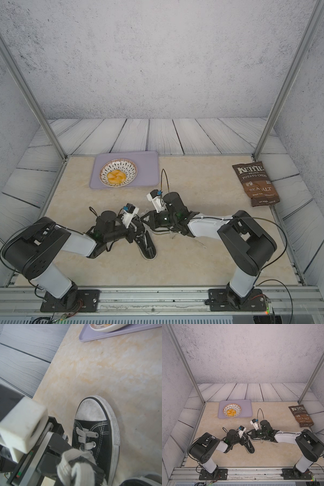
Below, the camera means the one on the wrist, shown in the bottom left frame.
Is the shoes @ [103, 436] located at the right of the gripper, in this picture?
Yes.

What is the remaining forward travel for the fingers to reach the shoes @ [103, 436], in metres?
About 0.05 metres.

